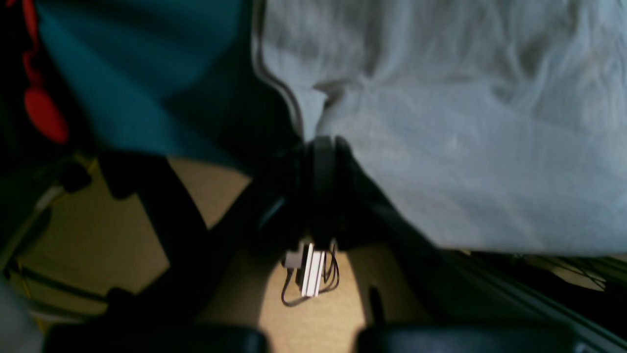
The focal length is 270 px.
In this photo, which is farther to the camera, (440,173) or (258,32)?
(440,173)

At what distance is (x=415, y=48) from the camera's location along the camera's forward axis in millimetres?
150

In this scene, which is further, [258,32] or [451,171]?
[451,171]

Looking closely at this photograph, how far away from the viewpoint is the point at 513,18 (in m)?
0.160

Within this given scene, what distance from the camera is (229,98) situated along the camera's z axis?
14.0cm

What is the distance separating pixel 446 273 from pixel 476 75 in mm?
153

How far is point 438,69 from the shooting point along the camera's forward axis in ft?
0.517

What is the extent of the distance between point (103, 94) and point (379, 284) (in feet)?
0.489

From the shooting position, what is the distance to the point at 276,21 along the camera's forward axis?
0.438 ft

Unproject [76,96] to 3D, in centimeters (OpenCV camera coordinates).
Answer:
(-11.3, -3.9, 12.3)

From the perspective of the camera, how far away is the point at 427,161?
0.523 ft

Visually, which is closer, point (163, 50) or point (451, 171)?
point (163, 50)

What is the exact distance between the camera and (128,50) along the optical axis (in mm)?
131

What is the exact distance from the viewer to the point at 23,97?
0.109 m

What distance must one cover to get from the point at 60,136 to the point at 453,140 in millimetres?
202

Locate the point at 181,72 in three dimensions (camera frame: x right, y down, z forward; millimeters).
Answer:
(-72, -56, 138)

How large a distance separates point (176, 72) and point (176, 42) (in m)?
0.015

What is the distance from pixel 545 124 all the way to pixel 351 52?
0.143 m

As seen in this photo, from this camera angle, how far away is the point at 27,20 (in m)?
0.114

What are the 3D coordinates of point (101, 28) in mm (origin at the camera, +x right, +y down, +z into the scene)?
(-106, -73, 127)

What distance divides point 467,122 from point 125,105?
18.9cm
